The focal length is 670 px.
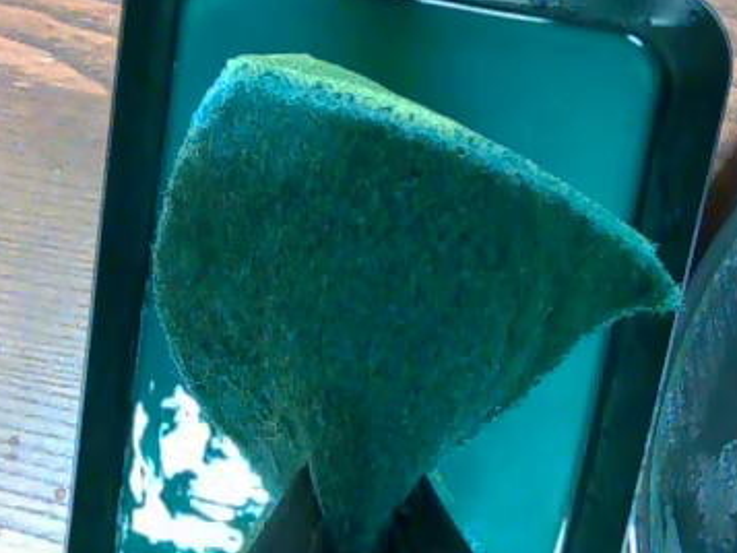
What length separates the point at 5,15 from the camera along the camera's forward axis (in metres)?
0.240

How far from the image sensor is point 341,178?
80mm

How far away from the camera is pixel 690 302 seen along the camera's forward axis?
0.243m

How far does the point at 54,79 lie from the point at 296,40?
3.56 inches

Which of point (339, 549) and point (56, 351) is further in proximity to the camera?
point (56, 351)

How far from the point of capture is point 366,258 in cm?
8.0

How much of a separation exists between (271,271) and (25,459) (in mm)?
229

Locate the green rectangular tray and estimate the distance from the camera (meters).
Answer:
[603,120], 0.246 meters

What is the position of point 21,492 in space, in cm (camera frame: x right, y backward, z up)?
(-13.8, -26.4, -8.6)

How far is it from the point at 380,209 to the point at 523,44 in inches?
7.40

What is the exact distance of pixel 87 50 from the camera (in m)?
0.242

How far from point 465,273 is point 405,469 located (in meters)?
0.024

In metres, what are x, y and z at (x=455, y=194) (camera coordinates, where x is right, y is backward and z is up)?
(0.010, -0.079, 0.010)

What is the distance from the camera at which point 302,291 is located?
8.2 centimetres

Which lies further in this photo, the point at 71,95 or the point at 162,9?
the point at 71,95

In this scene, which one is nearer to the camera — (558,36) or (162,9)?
(162,9)

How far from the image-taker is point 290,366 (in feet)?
0.276

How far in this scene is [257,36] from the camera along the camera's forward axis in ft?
0.785
